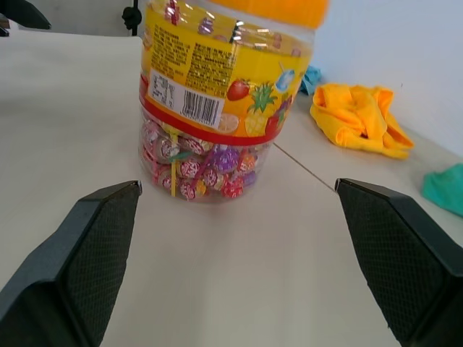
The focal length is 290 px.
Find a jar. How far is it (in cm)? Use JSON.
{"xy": [224, 68], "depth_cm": 19.8}
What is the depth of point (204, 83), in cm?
20.6
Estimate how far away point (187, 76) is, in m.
0.21
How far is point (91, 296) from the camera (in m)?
0.06
